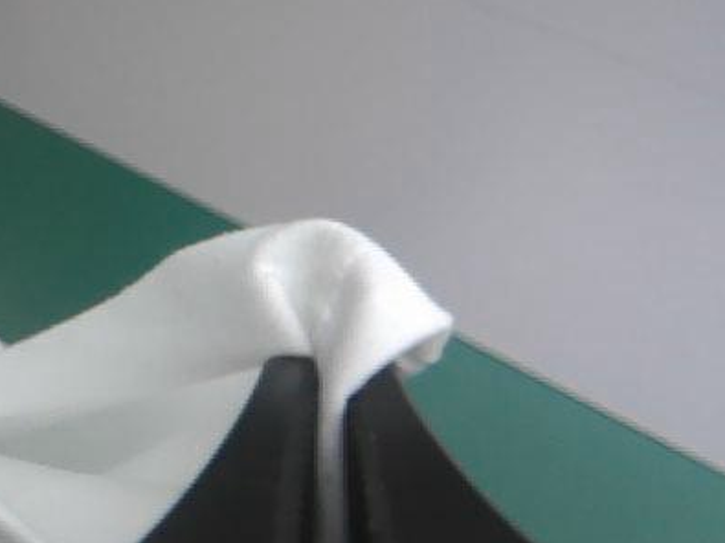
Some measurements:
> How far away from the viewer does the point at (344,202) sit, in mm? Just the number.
1834
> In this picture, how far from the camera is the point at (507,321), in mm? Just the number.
1704
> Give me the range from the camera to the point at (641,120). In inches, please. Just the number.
84.9
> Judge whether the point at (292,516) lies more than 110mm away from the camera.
nope
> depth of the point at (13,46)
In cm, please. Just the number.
200.9
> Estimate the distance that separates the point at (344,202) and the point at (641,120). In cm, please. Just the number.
79.4
